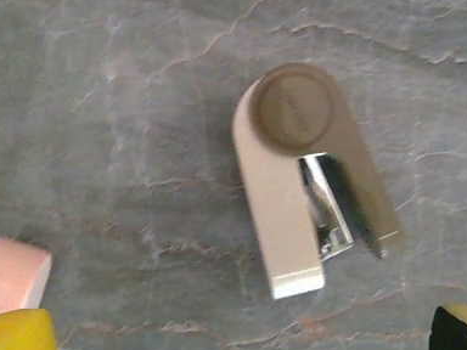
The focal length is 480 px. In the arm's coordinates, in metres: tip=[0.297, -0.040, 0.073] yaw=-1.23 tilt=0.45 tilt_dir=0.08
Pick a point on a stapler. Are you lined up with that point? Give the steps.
Stapler: at (310, 178)
Spot straight below the gripper: (218, 256)
Offset right in the image: about 0.025 m
Offset up in the image: about 0.026 m
Image right, in the arm's axes = (cos(yaw), sin(yaw)) = (cos(-1.23), sin(-1.23)) = (0.334, -0.942)
Image up, in the arm's axes = (-sin(yaw), cos(yaw)) = (0.942, 0.334)
Move = offset right * image right + offset up * image up = 0.025 * (0.334, -0.942) + 0.026 * (0.942, 0.334) = (0.033, -0.015) m
Target = tip + move = (0.297, -0.040) + (0.033, -0.015) = (0.330, -0.055) m
Length of the move = sqrt(0.033^2 + (-0.015)^2) = 0.036 m
Lined up (within 0.02 m)? 0.036 >= 0.02, so no
